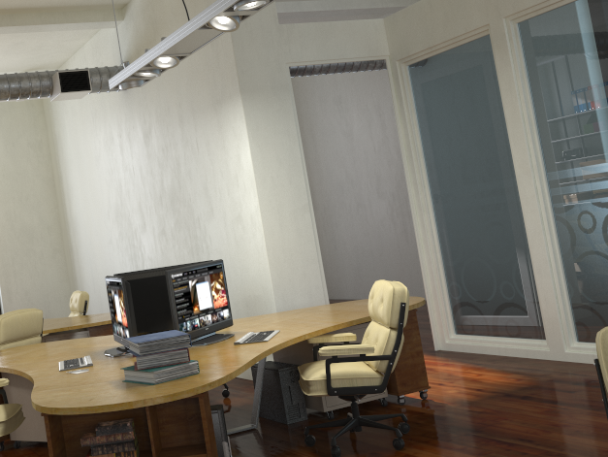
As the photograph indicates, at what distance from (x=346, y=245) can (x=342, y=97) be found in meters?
2.58

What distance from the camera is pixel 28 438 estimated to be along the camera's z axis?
672cm

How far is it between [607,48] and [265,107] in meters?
2.92

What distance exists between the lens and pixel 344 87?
14780 mm

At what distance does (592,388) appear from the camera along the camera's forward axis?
6694 millimetres

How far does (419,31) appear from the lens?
28.4 feet

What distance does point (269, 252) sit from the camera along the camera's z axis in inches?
322

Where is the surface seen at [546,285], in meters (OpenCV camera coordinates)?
(2.00, 0.47, 7.83)

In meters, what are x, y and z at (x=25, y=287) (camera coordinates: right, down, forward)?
(-4.54, 1.00, 13.67)

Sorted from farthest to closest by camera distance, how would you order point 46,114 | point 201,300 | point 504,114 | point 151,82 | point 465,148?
point 46,114
point 151,82
point 465,148
point 504,114
point 201,300

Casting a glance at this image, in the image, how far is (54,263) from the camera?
1395cm

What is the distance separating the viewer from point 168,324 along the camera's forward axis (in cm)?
662

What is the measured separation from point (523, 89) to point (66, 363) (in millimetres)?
4483

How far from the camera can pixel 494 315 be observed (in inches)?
336

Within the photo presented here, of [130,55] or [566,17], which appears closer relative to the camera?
[566,17]

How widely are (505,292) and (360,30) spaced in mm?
2912

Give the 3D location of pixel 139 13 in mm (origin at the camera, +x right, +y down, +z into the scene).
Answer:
(-1935, -2558, 9957)

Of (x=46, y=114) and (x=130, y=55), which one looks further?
(x=46, y=114)

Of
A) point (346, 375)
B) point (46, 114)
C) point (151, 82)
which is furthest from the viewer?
point (46, 114)

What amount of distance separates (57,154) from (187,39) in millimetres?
8269

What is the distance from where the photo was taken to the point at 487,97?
815 centimetres

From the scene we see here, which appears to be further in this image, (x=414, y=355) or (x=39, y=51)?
(x=39, y=51)

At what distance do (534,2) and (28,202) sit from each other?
359 inches
